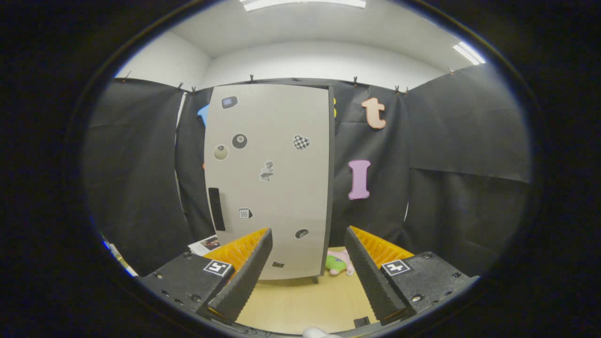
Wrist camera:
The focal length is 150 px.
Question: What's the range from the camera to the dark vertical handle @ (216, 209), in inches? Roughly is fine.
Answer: Approximately 14 in.

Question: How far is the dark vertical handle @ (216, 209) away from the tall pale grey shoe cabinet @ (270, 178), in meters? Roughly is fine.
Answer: The distance is about 0.18 m.

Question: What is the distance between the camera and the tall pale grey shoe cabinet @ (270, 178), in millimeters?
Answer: I'd estimate 381 mm.

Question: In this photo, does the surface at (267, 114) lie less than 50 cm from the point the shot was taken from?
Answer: Yes.

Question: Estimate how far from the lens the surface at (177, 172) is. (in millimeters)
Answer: It's 898 mm away.

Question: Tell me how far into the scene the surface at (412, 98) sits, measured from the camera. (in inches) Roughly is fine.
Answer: That's 32 in.

